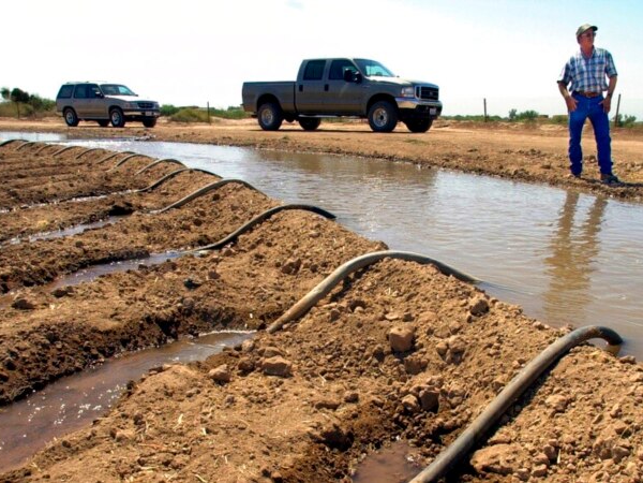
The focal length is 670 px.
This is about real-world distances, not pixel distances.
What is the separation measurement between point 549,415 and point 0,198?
7.70 metres

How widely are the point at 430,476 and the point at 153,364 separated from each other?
191 centimetres

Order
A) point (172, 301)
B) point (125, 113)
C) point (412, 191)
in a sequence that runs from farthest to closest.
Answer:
1. point (125, 113)
2. point (412, 191)
3. point (172, 301)

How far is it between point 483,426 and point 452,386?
44 centimetres

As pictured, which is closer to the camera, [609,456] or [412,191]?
[609,456]

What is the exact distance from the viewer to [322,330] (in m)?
4.13

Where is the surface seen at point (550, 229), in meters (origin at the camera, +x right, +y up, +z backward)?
(2.43, 0.13, -7.12)

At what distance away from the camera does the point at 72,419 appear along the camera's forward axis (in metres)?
3.35

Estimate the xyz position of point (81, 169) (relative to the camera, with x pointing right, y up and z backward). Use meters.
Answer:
(-4.06, 1.22, -11.32)

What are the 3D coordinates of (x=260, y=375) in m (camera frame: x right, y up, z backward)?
(-0.33, -0.72, -3.62)

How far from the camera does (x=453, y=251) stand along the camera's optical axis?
6115mm

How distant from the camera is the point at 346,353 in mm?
3872

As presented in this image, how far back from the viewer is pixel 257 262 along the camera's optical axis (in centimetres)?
579

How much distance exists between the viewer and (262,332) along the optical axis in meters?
4.37

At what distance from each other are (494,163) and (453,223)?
5.03 meters

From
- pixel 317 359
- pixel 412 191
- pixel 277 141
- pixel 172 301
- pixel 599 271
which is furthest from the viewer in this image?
pixel 277 141

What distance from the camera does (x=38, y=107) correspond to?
125ft

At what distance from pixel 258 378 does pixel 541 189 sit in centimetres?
732

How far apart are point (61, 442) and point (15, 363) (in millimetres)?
950

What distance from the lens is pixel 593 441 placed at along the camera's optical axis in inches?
108

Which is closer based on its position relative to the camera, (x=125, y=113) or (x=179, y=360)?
(x=179, y=360)

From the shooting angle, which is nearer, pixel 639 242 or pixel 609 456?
pixel 609 456

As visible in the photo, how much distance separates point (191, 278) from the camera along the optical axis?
16.8ft
